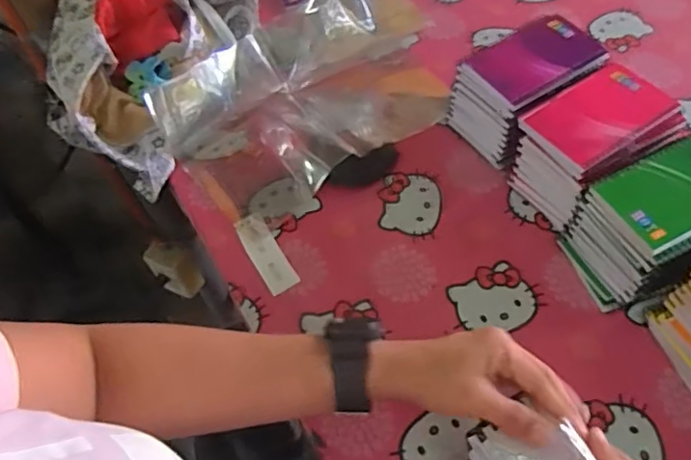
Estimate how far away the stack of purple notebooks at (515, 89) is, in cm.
65.2
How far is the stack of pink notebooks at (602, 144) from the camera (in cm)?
59.7
